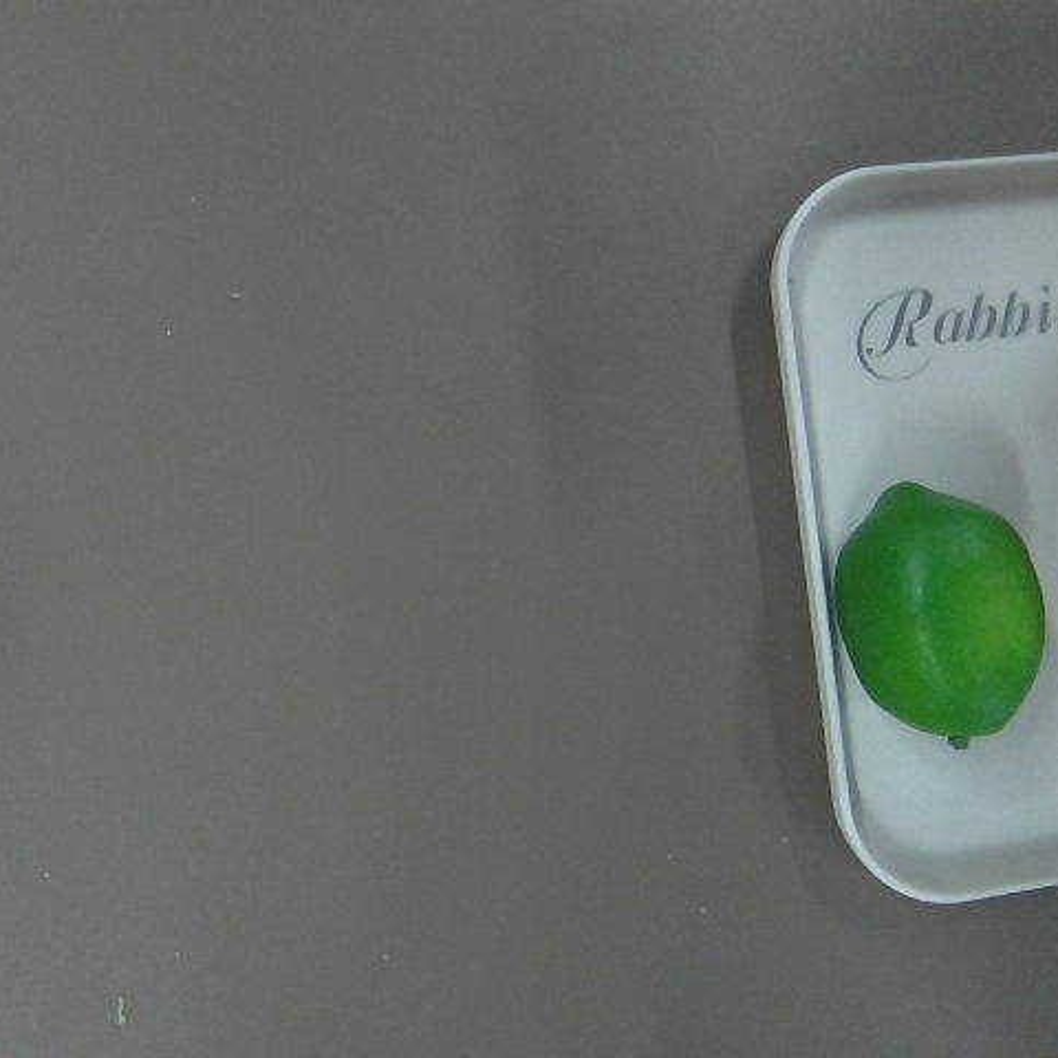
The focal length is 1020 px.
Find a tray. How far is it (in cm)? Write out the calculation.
Position in the image: (812, 439)
Endpoints: (938, 162), (938, 902)
Apparent span = 902 - 162 = 740 px
Physical span ≈ 22.4 cm
Depth = focal length · physical span / apparent span = 1020 · 22.4 / 740 = 30.9 cm
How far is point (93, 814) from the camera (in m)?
0.292
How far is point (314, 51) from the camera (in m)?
0.298
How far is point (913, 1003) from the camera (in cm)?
32.1
